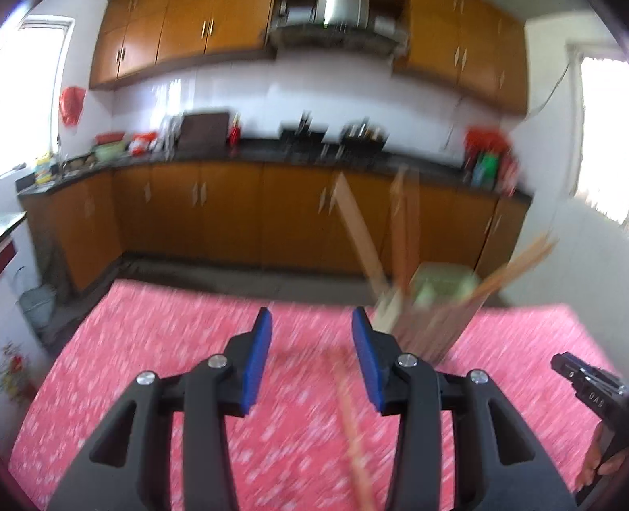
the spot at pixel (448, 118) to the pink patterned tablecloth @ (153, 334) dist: 2.25 m
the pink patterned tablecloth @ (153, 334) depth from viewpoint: 0.32 m
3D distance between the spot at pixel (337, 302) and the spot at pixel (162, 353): 1.22 m
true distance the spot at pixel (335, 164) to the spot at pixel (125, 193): 1.44 m
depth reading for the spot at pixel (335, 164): 1.27 m
